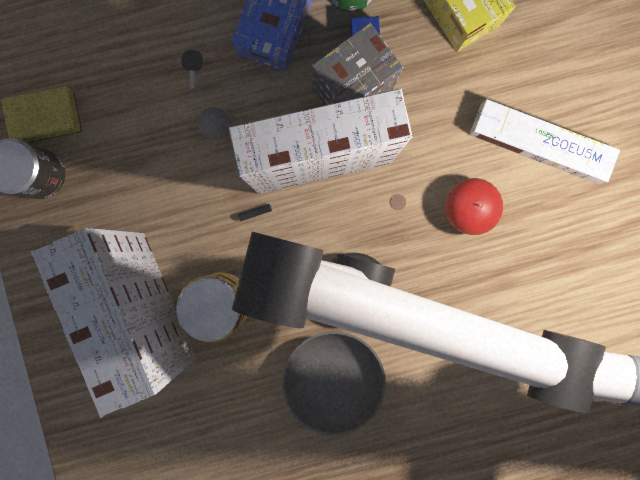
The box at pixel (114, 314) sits 88.1 centimetres from the camera.
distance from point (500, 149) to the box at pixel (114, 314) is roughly 56.5 centimetres
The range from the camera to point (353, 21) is 114.4 centimetres.
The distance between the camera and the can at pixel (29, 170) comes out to 105.7 centimetres.
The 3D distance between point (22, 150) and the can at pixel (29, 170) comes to 2.5 centimetres.
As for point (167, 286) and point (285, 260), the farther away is point (167, 286).
